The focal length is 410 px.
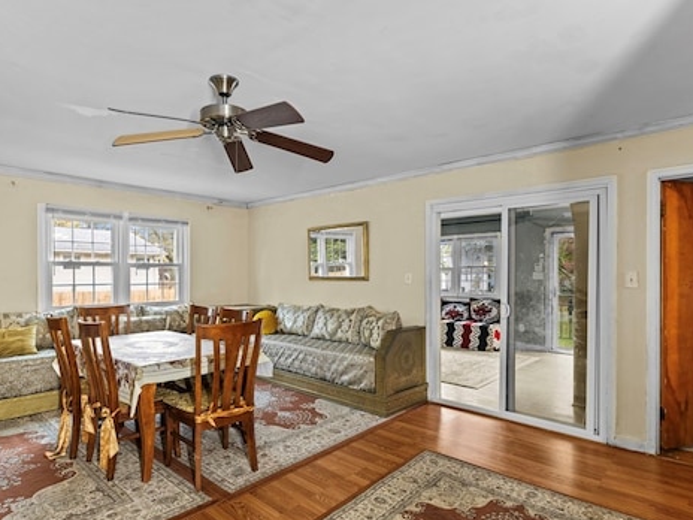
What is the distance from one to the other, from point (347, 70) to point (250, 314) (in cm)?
400

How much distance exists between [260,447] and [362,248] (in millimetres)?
2601

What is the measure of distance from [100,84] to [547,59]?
2.48m

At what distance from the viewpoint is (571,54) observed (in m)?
2.18

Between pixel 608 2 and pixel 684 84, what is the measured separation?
3.90ft

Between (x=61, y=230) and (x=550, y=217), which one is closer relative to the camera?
(x=550, y=217)

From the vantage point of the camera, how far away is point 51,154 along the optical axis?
3.75 m

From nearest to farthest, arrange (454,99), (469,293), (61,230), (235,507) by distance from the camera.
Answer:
(235,507) < (454,99) < (61,230) < (469,293)

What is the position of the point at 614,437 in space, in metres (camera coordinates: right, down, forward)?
(2.10, 1.40, 3.29)

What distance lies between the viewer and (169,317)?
5154 mm

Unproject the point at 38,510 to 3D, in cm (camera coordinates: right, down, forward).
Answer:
(-172, 140, 219)

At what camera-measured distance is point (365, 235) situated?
16.3 ft

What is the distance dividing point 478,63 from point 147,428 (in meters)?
2.87

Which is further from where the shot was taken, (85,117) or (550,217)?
(550,217)

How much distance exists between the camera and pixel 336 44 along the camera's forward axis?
203cm

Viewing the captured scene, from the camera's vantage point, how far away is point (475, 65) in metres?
2.27

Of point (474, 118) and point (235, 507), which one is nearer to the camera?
point (235, 507)

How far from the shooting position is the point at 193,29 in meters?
1.86

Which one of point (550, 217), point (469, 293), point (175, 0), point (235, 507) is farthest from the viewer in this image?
point (469, 293)

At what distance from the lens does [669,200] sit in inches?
125

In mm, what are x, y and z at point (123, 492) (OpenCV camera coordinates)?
(-1355, 1409, 2405)

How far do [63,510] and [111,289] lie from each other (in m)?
3.32

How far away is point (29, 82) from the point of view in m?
2.35
